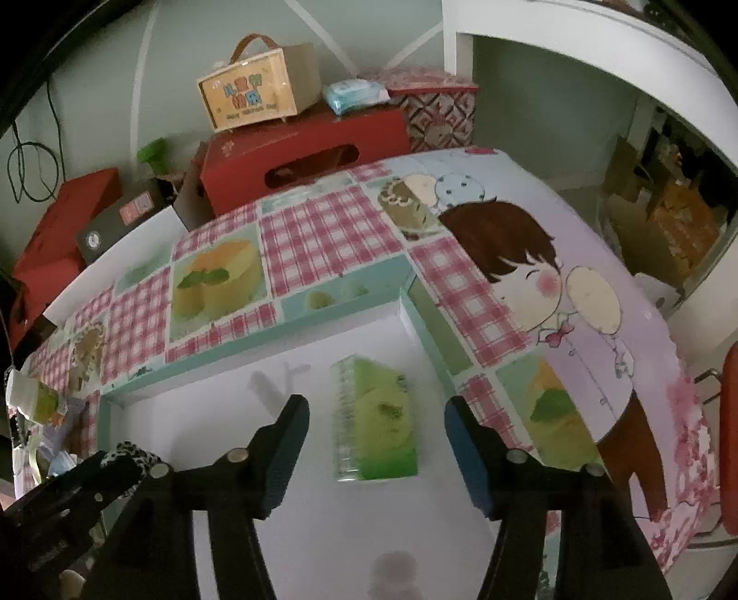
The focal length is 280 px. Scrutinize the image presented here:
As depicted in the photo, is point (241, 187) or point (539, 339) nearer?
point (539, 339)

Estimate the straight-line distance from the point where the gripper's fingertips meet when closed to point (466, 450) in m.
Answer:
0.053

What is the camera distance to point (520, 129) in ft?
2.195

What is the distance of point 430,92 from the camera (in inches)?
14.59

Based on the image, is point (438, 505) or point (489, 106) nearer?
point (438, 505)

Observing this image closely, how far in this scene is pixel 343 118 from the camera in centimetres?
35.1

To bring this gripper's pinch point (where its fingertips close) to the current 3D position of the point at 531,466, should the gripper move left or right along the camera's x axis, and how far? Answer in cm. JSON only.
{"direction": "right", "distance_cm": 4.5}

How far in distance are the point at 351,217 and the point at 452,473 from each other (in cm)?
24.1

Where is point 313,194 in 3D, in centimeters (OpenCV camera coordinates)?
(-7.0, -15.2, 29.9)

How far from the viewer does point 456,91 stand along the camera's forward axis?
376 millimetres

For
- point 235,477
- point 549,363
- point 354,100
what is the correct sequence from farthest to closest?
point 354,100, point 549,363, point 235,477

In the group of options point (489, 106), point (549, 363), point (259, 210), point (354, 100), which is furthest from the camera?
point (489, 106)

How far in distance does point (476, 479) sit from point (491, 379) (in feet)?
0.371

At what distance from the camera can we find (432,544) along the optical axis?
12.6 centimetres

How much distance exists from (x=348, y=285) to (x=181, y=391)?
6.52 inches

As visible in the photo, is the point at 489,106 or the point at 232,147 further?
the point at 489,106

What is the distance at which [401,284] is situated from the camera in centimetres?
22.3

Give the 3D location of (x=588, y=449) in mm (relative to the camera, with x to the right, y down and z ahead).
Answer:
(143, 83, 136)

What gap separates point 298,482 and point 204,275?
0.223m

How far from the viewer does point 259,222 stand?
283 millimetres

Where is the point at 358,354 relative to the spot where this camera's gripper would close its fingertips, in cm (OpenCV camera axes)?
(-1.2, -1.7, 6.4)

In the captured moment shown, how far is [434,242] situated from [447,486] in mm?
195

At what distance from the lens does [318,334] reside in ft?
0.650

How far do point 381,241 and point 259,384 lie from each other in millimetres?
159

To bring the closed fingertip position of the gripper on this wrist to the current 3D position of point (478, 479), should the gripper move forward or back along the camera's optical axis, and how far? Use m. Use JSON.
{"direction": "back", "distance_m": 0.058}

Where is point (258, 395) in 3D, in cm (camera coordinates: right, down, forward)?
(-8.2, 5.0, 18.4)

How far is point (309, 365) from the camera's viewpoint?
19.2cm
